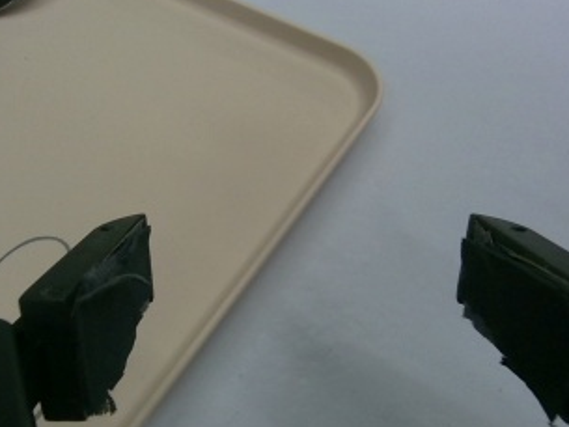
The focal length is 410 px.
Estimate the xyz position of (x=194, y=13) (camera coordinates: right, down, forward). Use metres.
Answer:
(-0.054, -0.119, 0.239)

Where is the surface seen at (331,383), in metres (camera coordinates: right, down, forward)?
(0.016, 0.059, 0.142)

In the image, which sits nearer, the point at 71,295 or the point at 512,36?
the point at 71,295

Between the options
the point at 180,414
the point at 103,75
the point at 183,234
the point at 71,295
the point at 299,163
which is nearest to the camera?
the point at 71,295

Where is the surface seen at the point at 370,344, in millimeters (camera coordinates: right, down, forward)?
(31, 48, 150)

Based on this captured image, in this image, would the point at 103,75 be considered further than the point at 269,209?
Yes

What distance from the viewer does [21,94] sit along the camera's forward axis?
0.20 meters

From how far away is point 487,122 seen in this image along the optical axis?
211 mm

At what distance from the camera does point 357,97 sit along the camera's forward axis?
20.9 cm

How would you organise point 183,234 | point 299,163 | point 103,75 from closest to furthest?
1. point 183,234
2. point 299,163
3. point 103,75

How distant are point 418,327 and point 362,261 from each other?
0.03 meters

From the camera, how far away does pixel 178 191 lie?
0.578 ft

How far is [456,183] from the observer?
0.622 ft

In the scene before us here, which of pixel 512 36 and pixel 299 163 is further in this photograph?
pixel 512 36

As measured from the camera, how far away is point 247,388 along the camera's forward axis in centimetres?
13.9

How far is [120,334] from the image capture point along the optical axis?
78mm

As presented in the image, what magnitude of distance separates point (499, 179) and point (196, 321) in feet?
0.49

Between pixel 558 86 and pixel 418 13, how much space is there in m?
0.09

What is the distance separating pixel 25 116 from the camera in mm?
193

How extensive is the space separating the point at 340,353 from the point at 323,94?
5.06 inches

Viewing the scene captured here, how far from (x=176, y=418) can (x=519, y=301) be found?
11.0cm

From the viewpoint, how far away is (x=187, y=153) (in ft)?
0.61

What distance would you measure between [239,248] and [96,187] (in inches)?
2.76
